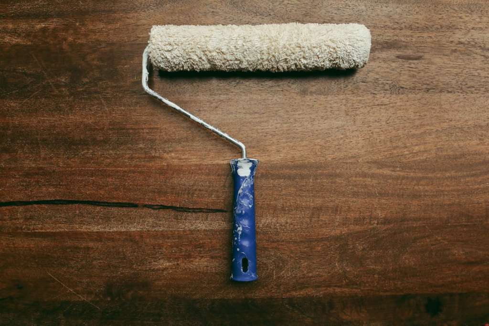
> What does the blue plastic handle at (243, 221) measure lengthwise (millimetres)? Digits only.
131
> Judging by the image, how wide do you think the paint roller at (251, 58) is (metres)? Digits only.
0.232
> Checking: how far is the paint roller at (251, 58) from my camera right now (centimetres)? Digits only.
37.7
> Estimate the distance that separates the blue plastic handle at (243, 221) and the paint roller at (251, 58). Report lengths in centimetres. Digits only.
17.4
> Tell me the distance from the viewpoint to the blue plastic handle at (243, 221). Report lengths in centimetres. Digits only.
37.1
